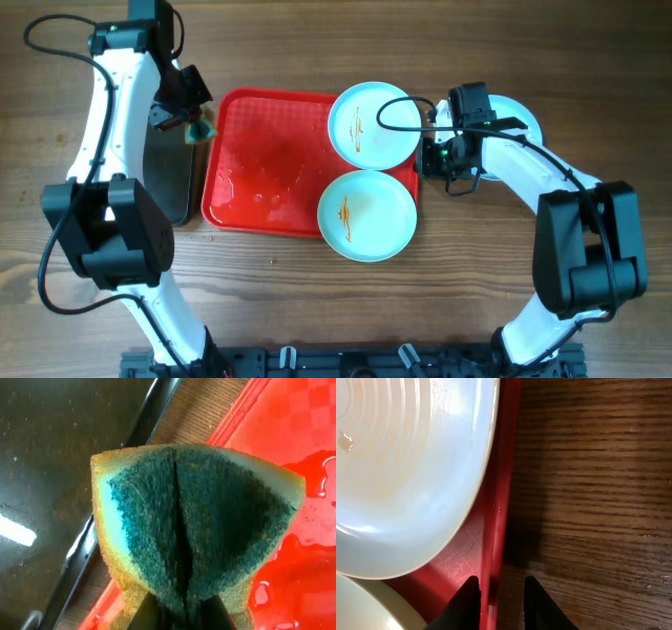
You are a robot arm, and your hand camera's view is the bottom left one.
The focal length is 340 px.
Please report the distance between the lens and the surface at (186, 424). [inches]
roughly 8.0 inches

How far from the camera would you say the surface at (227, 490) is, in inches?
roughly 3.3 inches

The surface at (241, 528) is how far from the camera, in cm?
roughly 8.2 centimetres

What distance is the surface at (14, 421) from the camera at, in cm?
roughly 19.8 centimetres

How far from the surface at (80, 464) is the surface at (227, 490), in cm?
roughly 14.3 centimetres

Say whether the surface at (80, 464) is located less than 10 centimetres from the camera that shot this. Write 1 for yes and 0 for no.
0

